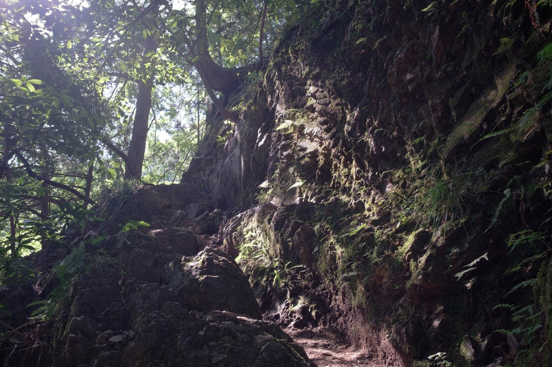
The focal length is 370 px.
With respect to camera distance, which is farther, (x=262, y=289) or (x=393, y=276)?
(x=262, y=289)

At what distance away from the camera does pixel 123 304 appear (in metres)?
3.72

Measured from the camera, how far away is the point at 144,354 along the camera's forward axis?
113 inches

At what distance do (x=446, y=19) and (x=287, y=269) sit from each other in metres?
3.85

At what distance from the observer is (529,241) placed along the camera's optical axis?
2.81 meters

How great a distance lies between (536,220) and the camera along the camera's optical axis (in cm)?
286

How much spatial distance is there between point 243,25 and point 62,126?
28.3 feet

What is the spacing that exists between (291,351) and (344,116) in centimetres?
398

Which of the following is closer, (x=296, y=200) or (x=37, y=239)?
(x=37, y=239)

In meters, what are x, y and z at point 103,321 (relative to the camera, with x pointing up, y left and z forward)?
(-1.29, 1.61, 3.43)

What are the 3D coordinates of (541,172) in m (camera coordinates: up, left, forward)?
(0.09, -2.12, 2.92)

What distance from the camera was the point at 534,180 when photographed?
2947 mm

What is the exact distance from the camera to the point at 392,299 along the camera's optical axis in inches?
149

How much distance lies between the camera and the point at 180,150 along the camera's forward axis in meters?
17.1

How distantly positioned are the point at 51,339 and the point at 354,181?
163 inches

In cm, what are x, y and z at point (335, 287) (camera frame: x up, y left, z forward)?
(-133, -76, 466)

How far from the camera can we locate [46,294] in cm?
493

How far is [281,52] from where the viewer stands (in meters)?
8.83

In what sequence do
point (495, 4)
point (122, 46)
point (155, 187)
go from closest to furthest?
point (495, 4), point (122, 46), point (155, 187)

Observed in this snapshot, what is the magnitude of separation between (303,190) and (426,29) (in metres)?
3.09

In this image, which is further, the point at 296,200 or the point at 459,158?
the point at 296,200

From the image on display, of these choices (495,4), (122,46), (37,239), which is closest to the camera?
(495,4)

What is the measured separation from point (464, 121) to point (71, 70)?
8057 millimetres
